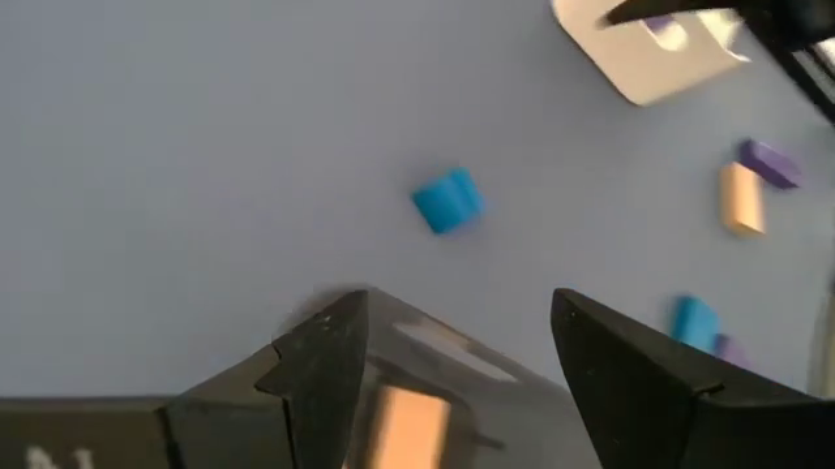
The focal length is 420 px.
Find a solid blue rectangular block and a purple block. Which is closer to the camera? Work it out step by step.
Solid blue rectangular block: at (697, 319), depth ≈ 30.9 cm
Purple block: at (763, 160), depth ≈ 40.4 cm
Compare the depths: 30.9 < 40.4
Closer to the camera: solid blue rectangular block
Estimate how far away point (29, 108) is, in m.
0.176
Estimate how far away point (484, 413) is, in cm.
23.6
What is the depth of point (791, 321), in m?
0.384
